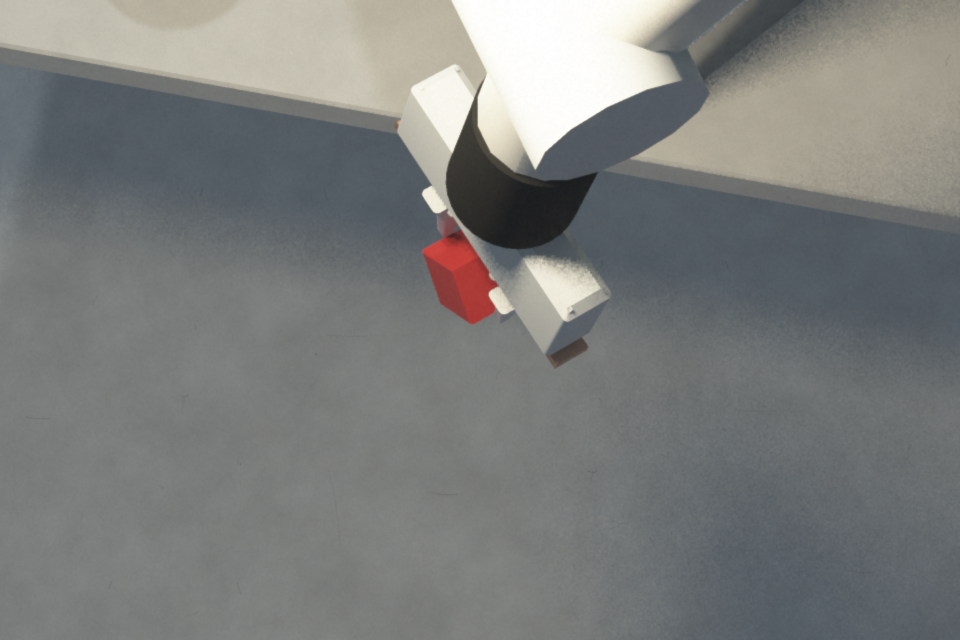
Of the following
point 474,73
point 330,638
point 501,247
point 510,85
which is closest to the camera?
point 510,85

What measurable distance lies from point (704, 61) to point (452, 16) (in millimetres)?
139

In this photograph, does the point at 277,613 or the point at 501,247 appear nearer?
the point at 501,247

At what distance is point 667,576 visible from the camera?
7.087ft

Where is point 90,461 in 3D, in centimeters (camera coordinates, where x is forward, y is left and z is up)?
(219.2, 29.0, -10.5)

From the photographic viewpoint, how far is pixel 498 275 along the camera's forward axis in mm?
1281

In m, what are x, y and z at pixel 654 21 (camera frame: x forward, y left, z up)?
(1.068, -0.063, 0.108)

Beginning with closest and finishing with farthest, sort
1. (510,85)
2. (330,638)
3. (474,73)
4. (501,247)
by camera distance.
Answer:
(510,85), (501,247), (474,73), (330,638)

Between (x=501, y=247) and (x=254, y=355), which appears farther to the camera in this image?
(x=254, y=355)

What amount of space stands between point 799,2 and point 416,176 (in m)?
0.728

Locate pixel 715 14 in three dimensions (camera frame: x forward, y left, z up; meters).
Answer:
(1.070, -0.086, 0.111)

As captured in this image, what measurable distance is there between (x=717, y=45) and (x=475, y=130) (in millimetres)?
367

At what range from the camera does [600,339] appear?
2.211 meters

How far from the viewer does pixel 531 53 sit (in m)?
1.083

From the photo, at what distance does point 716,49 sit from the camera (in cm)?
151.8

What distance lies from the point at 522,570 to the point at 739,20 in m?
0.747

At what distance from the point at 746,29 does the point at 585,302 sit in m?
0.335

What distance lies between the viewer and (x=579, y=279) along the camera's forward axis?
1.240 metres

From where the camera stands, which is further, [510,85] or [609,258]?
[609,258]

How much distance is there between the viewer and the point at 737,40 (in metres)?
1.533

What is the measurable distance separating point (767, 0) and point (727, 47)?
0.116ft

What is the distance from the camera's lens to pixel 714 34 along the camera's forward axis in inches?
58.76

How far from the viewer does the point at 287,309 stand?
2222 millimetres
